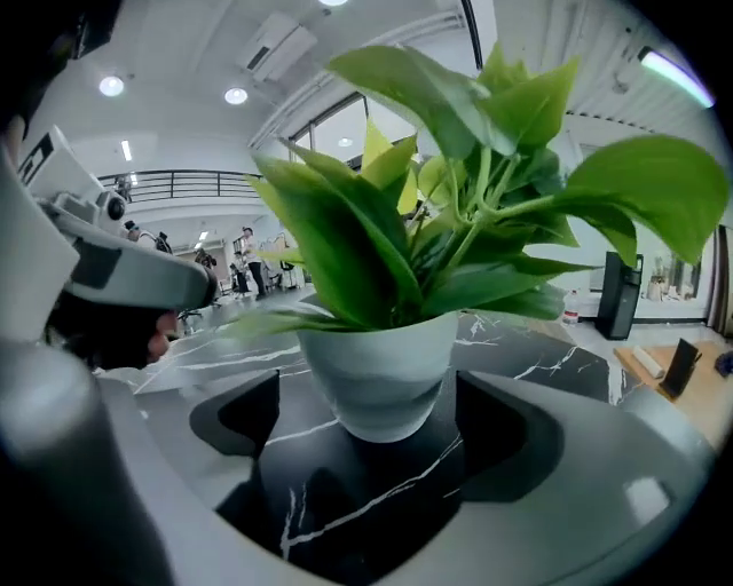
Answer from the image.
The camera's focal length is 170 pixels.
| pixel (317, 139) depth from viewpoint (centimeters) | 340 |
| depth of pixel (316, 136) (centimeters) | 340 |
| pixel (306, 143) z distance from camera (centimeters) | 361 |
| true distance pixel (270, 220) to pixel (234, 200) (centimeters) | 118 |
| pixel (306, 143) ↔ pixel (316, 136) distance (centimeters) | 39 |
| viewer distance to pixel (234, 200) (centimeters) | 375 |
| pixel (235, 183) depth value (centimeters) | 372 |
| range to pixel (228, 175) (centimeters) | 351 |
